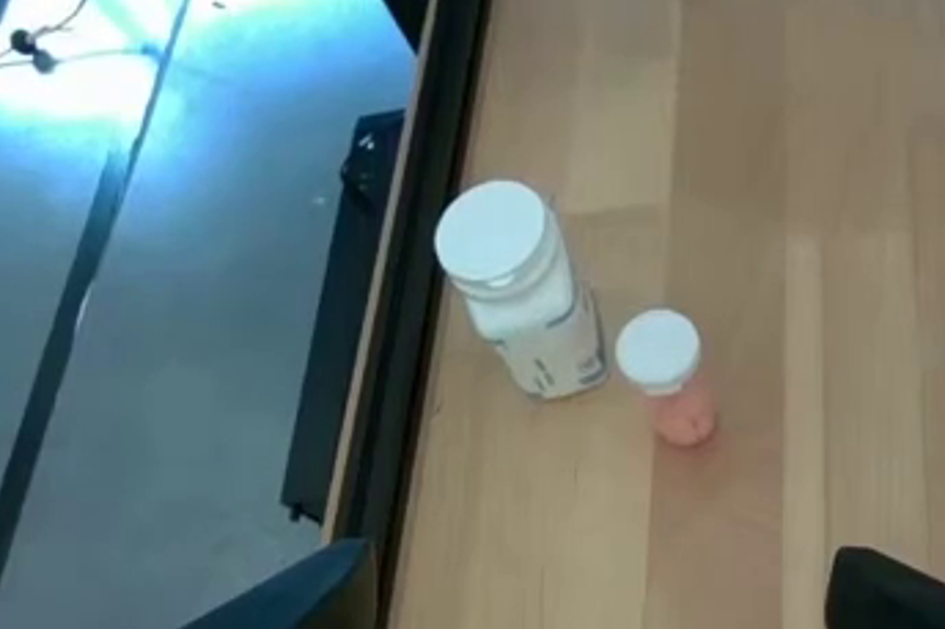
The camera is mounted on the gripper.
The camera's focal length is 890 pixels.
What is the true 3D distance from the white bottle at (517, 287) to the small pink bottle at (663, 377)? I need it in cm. ~5.6 centimeters
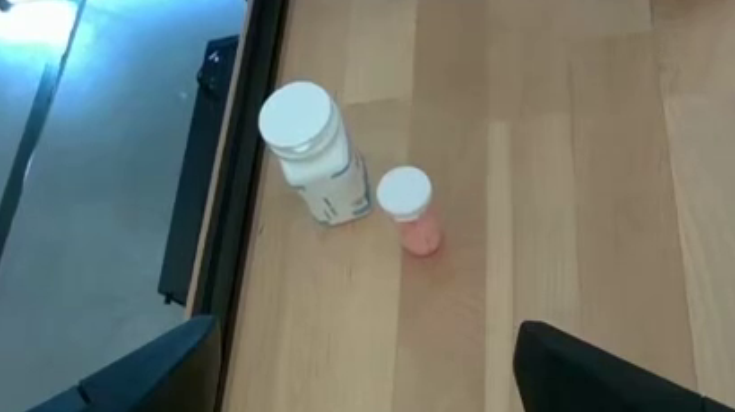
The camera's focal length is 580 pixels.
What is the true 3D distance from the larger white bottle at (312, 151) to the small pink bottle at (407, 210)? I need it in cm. ~5.6 centimeters
